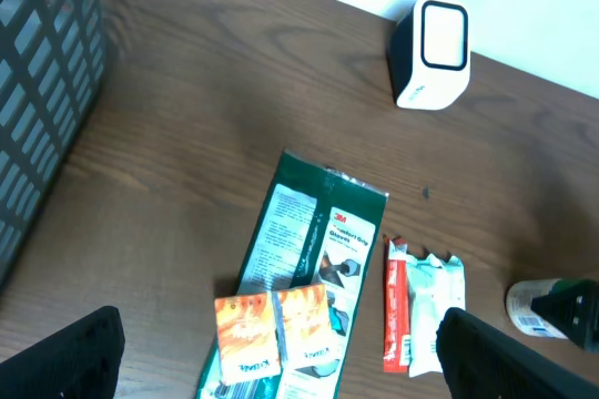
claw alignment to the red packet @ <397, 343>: 0.132m to the right; 0.244m down
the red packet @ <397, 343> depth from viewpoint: 0.396m
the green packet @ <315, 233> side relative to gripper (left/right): right
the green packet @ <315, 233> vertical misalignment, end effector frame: 0.141m down
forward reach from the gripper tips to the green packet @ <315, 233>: 0.280m
